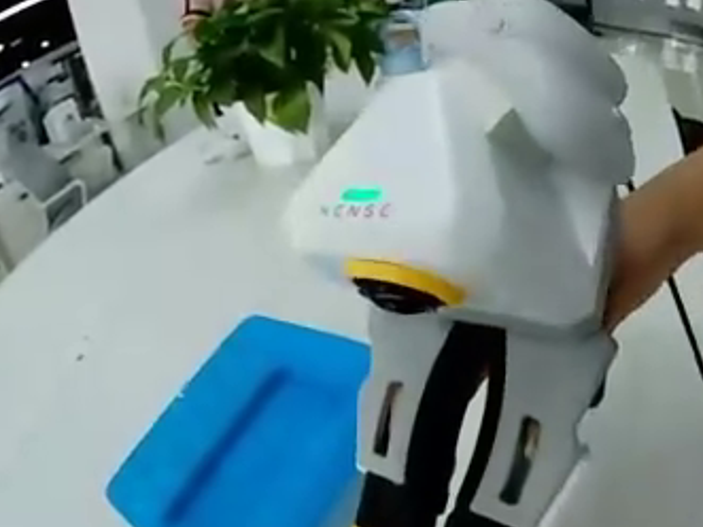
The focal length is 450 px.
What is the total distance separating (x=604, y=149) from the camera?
91mm

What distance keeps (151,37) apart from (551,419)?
3.29 metres

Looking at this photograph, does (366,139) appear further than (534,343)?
No

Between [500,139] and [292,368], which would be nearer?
[500,139]

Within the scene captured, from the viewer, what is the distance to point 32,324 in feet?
1.82

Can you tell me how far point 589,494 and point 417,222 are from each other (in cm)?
22.0

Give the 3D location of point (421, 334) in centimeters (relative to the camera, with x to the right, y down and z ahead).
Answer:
(2.3, 2.3, 14.3)

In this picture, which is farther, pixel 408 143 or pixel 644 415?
pixel 644 415

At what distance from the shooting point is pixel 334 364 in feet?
0.98

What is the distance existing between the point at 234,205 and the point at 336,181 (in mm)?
582

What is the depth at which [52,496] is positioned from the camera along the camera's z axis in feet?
0.97

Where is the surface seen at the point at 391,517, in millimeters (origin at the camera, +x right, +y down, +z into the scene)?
(12, 85, 133)

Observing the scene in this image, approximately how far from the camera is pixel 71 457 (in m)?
0.33

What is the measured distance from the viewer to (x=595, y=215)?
0.298ft

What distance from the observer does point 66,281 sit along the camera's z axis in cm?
62.9

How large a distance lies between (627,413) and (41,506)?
483 mm

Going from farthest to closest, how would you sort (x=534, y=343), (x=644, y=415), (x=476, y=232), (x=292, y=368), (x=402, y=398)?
(x=292, y=368) > (x=644, y=415) > (x=402, y=398) > (x=534, y=343) > (x=476, y=232)

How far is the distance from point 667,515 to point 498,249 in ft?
0.73

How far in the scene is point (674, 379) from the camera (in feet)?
0.81

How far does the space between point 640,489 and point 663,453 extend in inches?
1.26

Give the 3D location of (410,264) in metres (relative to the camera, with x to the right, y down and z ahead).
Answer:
(0.012, 0.000, 0.088)

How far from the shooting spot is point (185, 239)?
599 mm

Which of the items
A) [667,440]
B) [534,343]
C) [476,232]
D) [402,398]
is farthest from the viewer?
[667,440]
